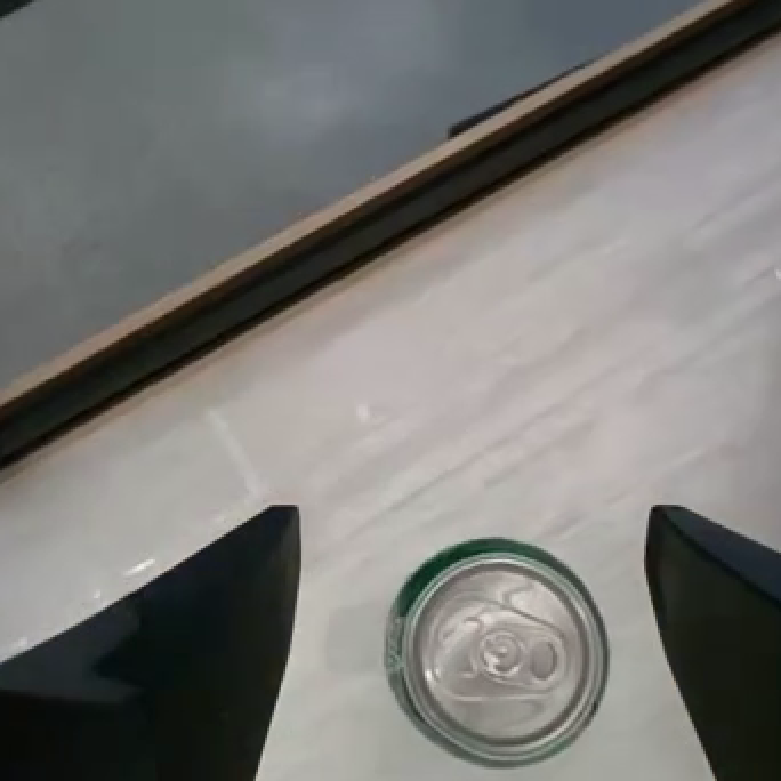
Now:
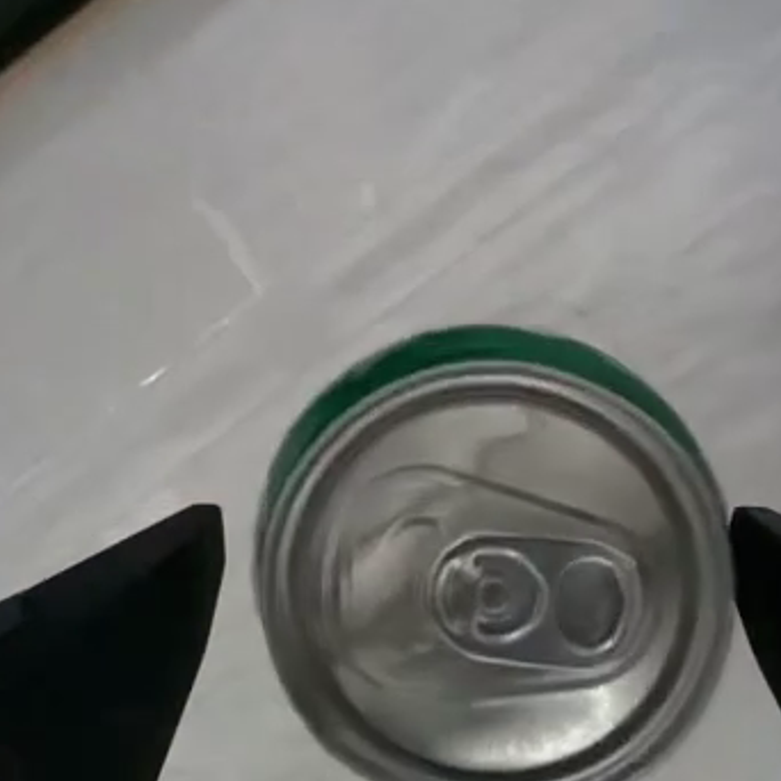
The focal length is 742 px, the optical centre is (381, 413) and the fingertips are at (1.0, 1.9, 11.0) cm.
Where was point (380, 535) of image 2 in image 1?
[454, 627]
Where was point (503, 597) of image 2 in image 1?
[507, 653]
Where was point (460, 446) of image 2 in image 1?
[492, 590]
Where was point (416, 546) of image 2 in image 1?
[470, 631]
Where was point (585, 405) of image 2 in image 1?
[543, 575]
